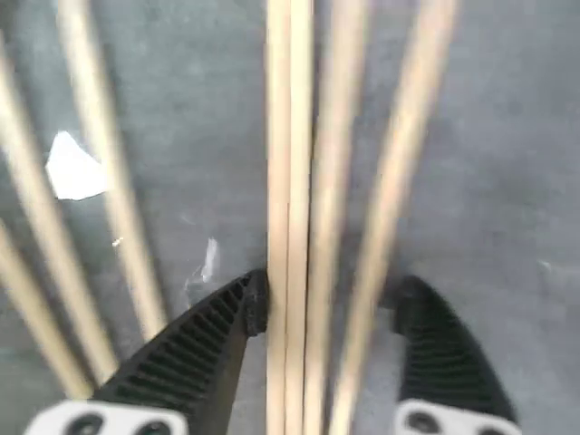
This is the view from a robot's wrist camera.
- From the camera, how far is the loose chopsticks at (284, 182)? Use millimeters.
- It's roughly 108 mm from the lens.
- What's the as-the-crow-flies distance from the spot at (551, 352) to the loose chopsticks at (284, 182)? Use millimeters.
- Looks like 91 mm.
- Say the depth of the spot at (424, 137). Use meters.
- Its depth is about 0.105 m.
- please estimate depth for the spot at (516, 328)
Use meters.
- Looks like 0.117 m.
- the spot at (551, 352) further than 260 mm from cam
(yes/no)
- no
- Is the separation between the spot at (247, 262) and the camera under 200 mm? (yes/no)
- yes
